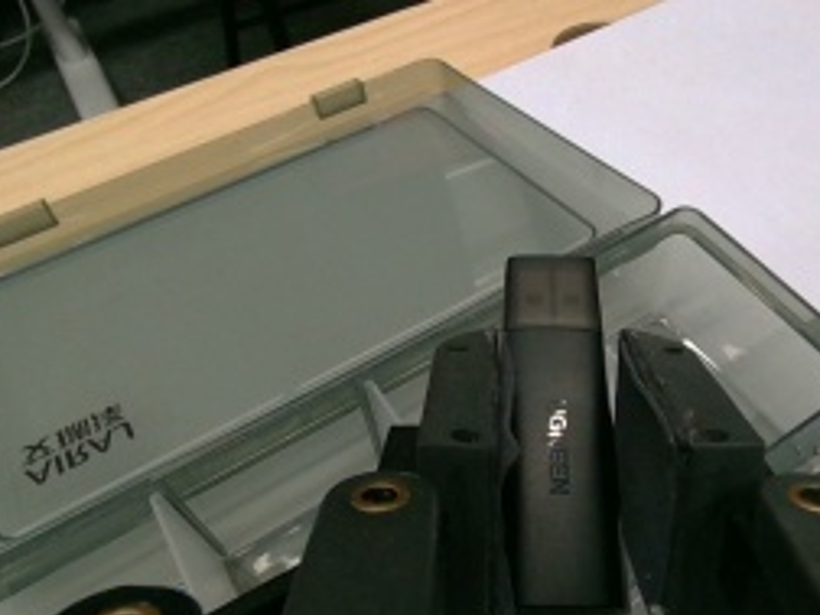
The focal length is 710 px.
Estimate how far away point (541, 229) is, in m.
0.223
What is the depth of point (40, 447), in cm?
17.6
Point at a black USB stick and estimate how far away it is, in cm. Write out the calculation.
Location: (561, 489)
Edge pixels: (518, 444), (609, 436)
Size in pixels = √((609 - 518)² + (444 - 436)²) = 91 px
Physical size ≈ 1.2 cm
Depth = focal length × physical size / size in pixels = 710 × 1.2 / 91 = 9.4 cm
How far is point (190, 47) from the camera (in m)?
1.425
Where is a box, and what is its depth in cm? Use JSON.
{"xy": [157, 346], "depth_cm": 20.3}
